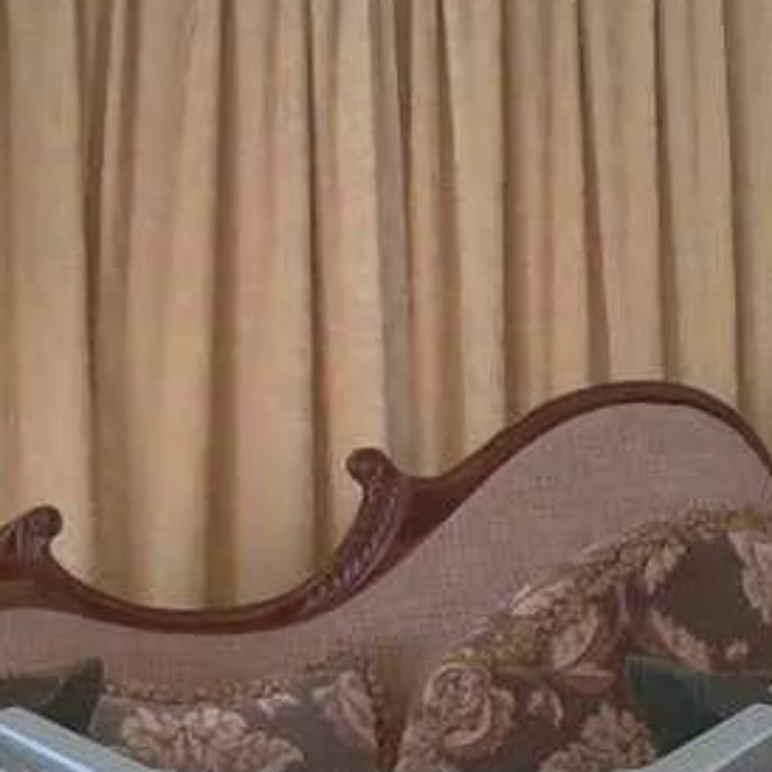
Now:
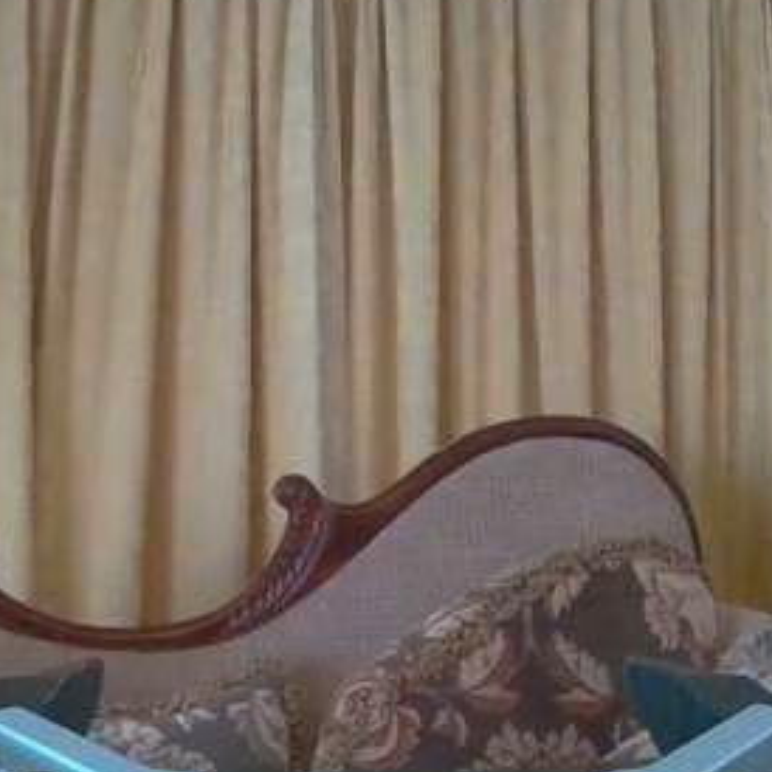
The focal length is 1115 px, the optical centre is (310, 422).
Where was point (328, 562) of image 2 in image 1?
[405, 538]
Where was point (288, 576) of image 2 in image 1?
[365, 553]
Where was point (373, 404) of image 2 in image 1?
[437, 372]
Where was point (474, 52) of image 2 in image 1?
[535, 3]
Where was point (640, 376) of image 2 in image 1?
[712, 338]
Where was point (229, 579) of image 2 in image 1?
[299, 557]
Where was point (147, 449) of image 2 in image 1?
[208, 424]
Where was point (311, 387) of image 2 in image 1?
[375, 356]
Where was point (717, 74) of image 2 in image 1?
out of view
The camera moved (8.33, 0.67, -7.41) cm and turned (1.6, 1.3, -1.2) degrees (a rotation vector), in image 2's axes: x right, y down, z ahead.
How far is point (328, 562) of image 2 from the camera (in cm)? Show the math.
Same point in image 1: (405, 538)
Lens distortion: small
With the camera's turn undone = (405, 538) rotated by (-1.6, -1.3, 1.2) degrees = (377, 571)
Disparity in x = 377 − 328 = 49 px
Pixels from centre = 377 − 310 = 67 px
Depth = (focal length × move right − pixels from centre × move ahead) ÷ disparity = (1115 × 8.33 − 67 × (-7.41)) ÷ 49 = (9287.95 − (-496.47)) ÷ 49 = 9784.42 ÷ 49 = 199.7 cm
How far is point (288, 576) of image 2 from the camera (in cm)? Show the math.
Same point in image 1: (365, 553)
Lens distortion: small
With the camera's turn undone = (365, 553) rotated by (-1.6, -1.3, 1.2) degrees = (337, 585)
Disparity in x = 337 − 288 = 49 px
Pixels from centre = 337 − 310 = 27 px
Depth = (focal length × move right − pixels from centre × move ahead) ÷ disparity = (1115 × 8.33 − 27 × (-7.41)) ÷ 49 = (9287.95 − (-200.07)) ÷ 49 = 9488.02 ÷ 49 = 193.6 cm
